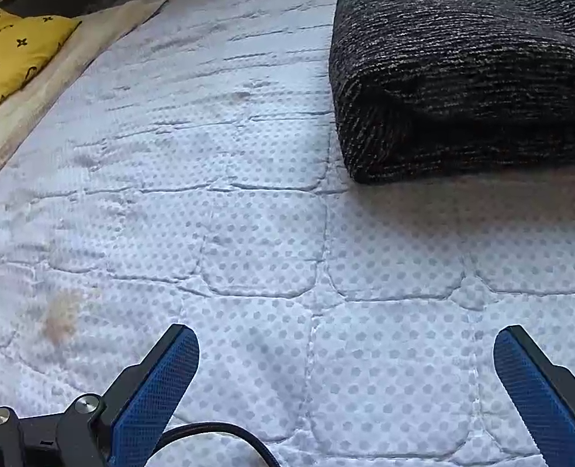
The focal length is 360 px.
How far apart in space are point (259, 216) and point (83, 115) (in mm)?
320

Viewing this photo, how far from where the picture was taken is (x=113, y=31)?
569 millimetres

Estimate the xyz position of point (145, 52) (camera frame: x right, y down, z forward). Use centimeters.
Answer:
(-20.8, -24.8, 43.2)

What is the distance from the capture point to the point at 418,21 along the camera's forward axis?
16.6 centimetres

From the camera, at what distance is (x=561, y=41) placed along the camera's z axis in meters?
0.13

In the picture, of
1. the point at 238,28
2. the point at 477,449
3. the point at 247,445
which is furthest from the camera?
the point at 238,28

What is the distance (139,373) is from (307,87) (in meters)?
0.25

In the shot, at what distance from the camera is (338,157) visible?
0.717 ft

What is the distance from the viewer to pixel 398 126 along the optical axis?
175 mm

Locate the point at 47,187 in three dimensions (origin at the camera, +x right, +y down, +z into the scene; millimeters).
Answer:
(-241, -44, 297)

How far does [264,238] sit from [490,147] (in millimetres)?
136

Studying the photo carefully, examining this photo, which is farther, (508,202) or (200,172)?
(200,172)

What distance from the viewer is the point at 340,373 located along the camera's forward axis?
144mm

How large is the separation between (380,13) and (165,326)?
0.22 m

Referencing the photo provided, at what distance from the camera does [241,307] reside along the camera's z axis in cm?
17.6

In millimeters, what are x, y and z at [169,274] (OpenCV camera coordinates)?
(-69, 24, 201)

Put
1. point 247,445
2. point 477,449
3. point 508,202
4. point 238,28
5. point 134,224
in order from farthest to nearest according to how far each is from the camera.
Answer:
1. point 238,28
2. point 134,224
3. point 508,202
4. point 247,445
5. point 477,449

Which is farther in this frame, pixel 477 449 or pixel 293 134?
pixel 293 134

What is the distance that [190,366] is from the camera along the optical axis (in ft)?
0.36

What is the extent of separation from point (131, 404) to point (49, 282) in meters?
0.20

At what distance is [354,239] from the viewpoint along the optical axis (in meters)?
0.18

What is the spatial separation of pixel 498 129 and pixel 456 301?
0.320ft

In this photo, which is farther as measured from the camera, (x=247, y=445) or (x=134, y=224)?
(x=134, y=224)
